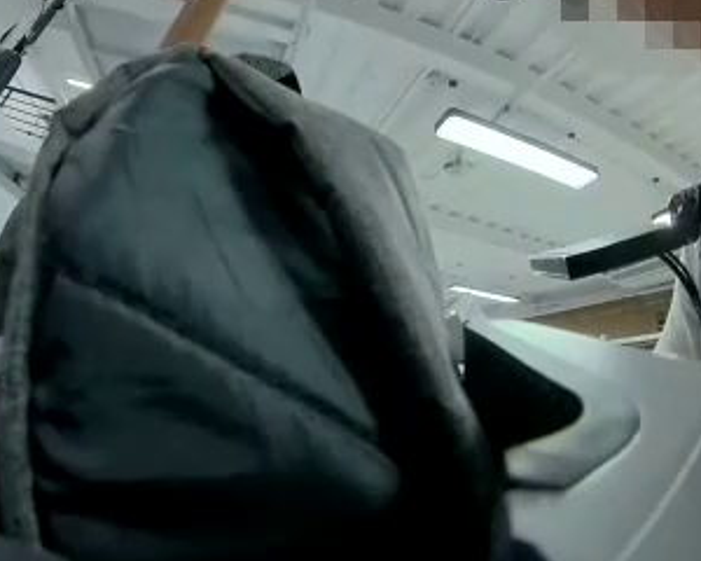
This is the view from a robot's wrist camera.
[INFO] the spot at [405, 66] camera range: 1884 millimeters
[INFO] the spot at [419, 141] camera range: 2651 millimeters
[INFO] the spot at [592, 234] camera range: 3886 millimeters
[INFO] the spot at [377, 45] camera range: 1547 millimeters
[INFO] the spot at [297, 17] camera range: 630 millimeters
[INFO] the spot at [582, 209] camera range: 3319 millimeters
